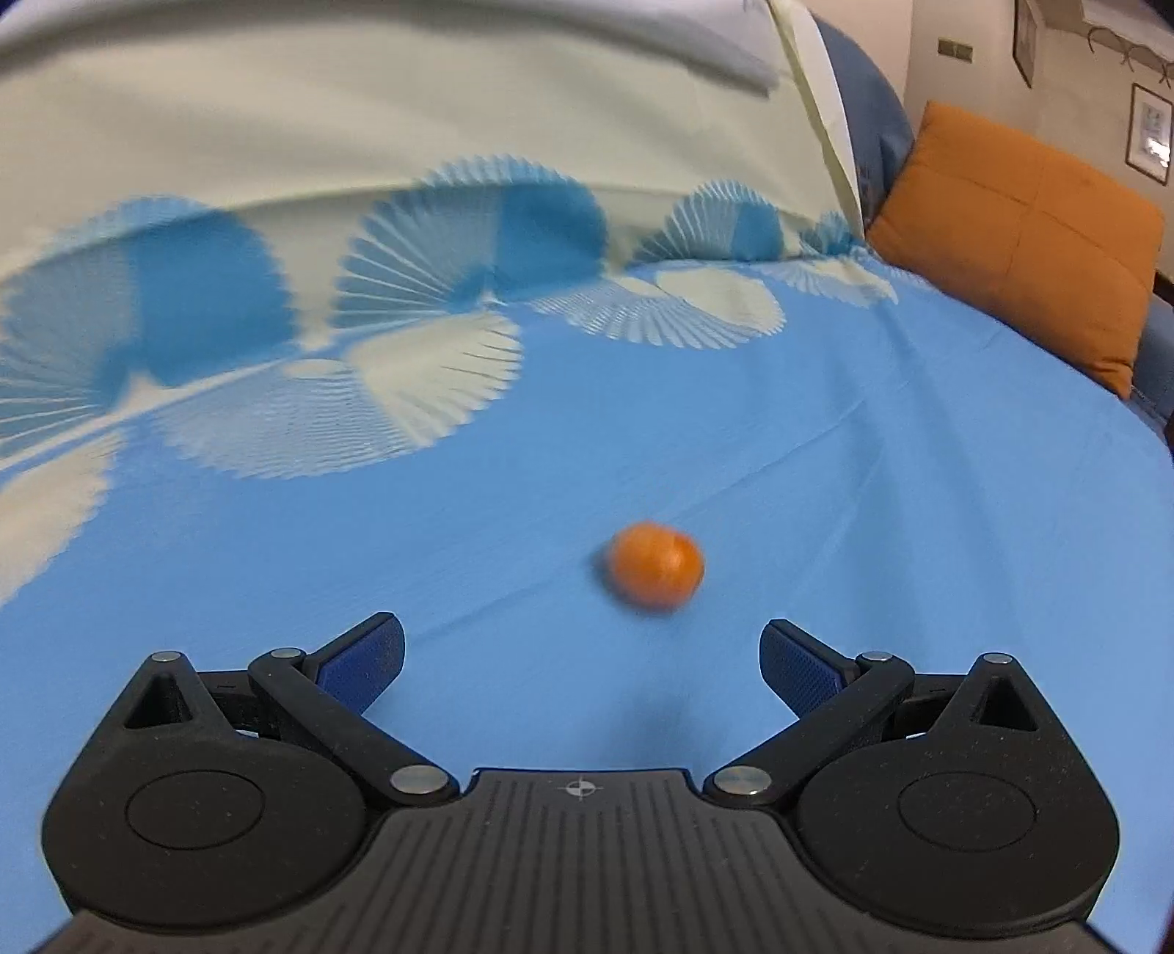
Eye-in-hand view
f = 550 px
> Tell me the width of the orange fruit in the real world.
1.7 inches
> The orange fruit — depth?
8.4 inches
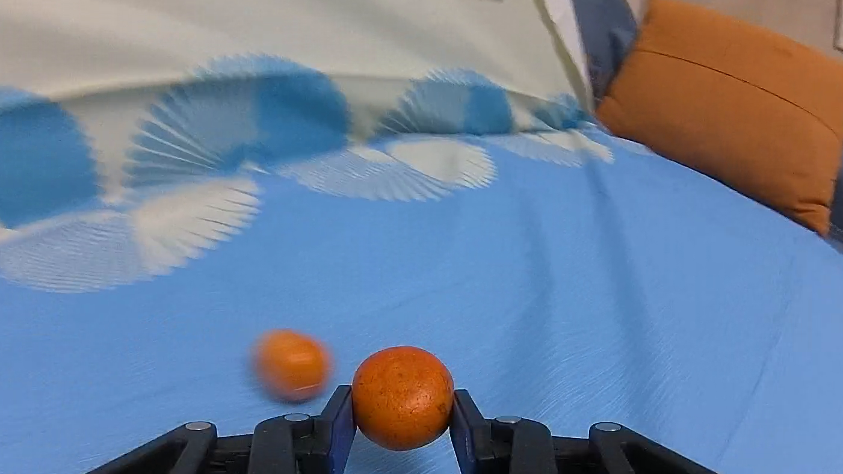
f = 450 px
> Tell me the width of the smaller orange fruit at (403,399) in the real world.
1.1 inches
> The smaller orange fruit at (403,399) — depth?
4.8 inches
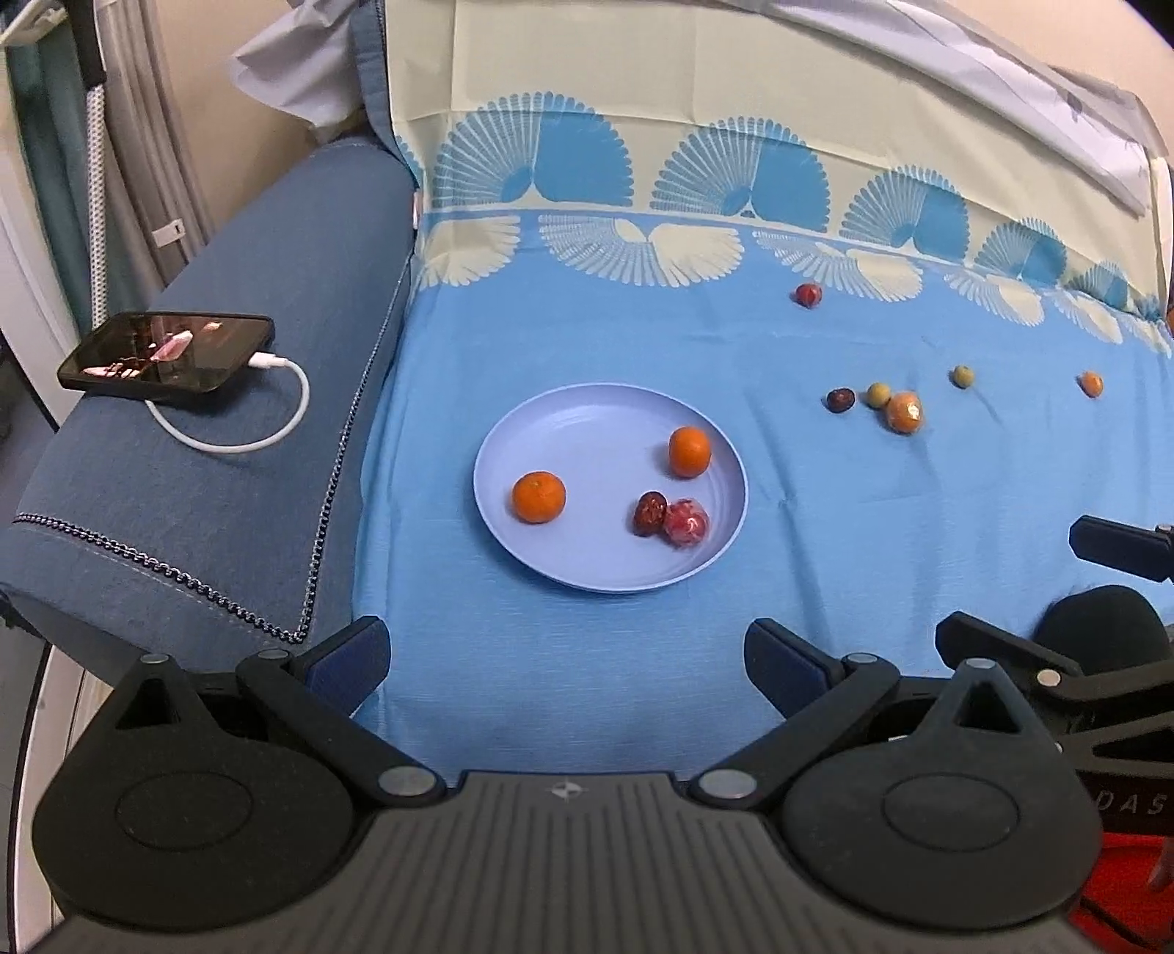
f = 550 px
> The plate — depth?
14.5 inches
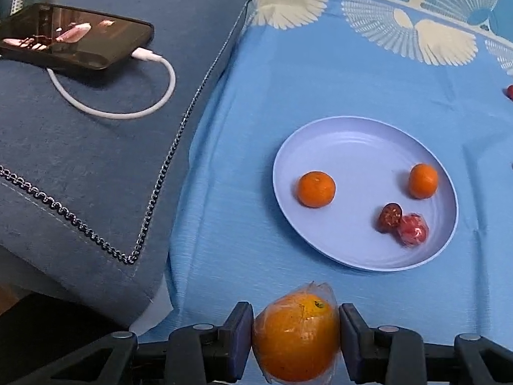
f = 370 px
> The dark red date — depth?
14.1 inches
